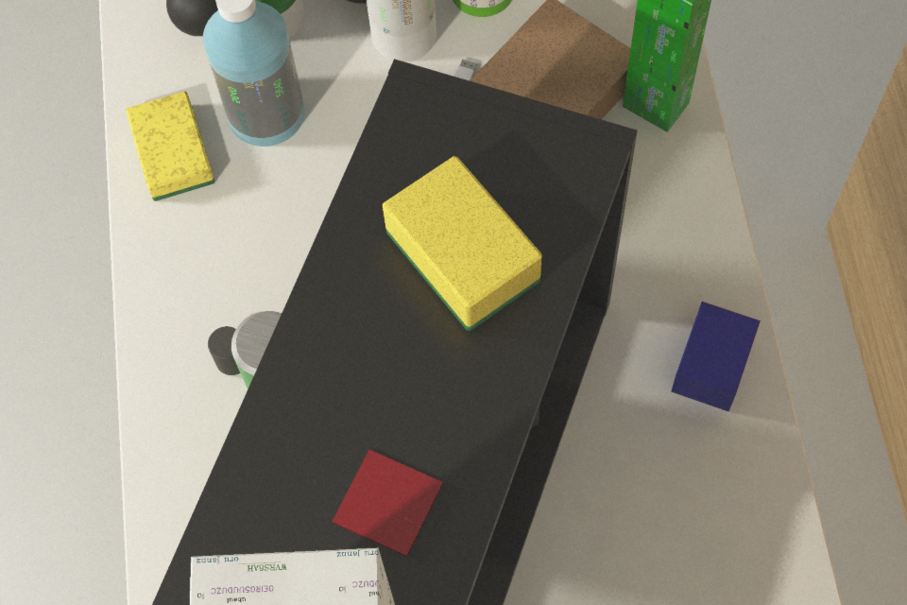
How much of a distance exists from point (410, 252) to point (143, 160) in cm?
43.7

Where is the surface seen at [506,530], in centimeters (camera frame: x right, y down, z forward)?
(4.2, 17.8, 116.5)

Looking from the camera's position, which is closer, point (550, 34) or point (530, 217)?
point (530, 217)

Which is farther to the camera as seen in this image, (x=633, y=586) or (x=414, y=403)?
(x=633, y=586)

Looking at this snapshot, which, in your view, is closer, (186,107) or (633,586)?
(633,586)

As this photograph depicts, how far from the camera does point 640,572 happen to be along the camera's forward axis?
3.809 ft

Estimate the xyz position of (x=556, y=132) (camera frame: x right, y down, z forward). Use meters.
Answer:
(0.069, -0.114, 0.998)

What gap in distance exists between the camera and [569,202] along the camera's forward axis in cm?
97.6

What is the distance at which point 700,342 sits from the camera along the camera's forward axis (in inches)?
46.95

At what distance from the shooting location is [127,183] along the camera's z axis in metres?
1.317

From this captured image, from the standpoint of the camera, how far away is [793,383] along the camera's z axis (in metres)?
2.070

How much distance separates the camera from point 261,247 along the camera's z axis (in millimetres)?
1287

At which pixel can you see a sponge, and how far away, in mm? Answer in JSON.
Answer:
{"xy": [462, 243], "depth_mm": 922}

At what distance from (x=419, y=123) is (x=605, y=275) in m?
0.249

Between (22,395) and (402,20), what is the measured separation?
3.430ft

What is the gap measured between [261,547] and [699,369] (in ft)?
1.438

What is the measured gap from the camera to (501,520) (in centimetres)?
116.9

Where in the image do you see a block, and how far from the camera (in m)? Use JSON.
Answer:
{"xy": [715, 356], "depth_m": 1.187}

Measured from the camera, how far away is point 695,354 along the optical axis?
1.189 metres
